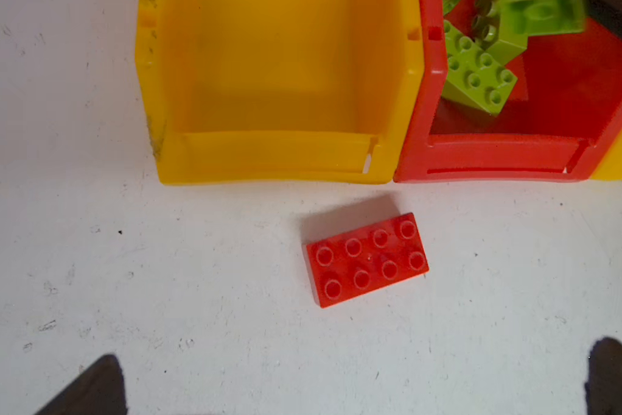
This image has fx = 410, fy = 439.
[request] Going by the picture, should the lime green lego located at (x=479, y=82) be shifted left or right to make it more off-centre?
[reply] right
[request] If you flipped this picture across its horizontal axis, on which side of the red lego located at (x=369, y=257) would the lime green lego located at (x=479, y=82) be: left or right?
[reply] right
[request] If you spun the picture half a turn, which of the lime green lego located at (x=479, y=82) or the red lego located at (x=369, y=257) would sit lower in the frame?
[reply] the lime green lego
